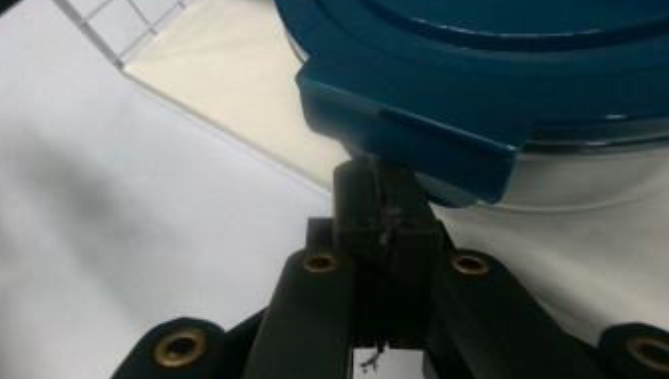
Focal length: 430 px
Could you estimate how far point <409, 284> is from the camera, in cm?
7.9
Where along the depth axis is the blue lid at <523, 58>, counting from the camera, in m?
0.083
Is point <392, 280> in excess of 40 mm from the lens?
Yes.
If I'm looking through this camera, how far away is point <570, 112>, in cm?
7.3
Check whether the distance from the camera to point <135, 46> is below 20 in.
Yes.
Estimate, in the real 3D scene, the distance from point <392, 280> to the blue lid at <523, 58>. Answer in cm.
5.0
